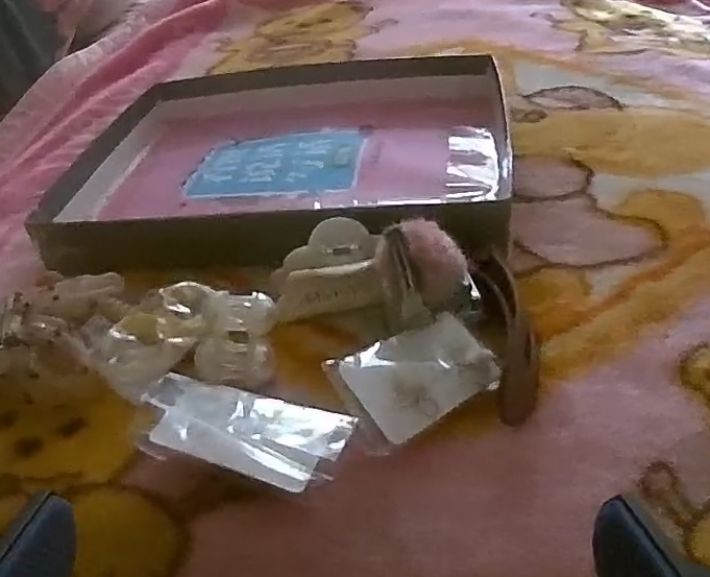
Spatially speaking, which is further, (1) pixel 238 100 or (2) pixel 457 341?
(1) pixel 238 100

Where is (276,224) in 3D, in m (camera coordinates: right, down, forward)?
(-0.042, -0.034, 0.340)

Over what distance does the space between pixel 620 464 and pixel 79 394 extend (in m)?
0.249

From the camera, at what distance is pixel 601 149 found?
0.427 m

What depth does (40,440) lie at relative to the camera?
0.899 ft

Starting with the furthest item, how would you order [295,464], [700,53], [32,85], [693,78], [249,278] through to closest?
[32,85] → [700,53] → [693,78] → [249,278] → [295,464]

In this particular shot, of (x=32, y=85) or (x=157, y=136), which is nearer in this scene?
(x=157, y=136)

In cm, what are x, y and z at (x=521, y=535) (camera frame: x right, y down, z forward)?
(6.2, 9.0, 21.7)

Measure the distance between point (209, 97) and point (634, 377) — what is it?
42.5 centimetres

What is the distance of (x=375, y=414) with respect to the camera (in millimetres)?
245

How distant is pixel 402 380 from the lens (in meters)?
0.253

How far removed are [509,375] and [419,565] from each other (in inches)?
3.40

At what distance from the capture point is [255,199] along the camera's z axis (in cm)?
41.7

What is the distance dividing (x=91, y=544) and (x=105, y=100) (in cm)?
51.4

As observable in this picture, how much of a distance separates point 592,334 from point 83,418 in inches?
9.73

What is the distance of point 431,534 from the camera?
0.222m

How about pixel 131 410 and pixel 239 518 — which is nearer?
pixel 239 518

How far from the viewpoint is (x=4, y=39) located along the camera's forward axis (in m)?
0.577

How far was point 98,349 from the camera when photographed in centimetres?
29.3

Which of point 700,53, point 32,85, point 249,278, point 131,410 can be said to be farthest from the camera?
point 32,85

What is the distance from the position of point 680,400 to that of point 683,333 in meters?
0.045

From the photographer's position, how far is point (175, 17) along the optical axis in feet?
2.455

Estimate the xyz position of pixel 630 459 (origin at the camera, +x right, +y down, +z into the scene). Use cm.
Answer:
(11.1, 6.7, 23.3)
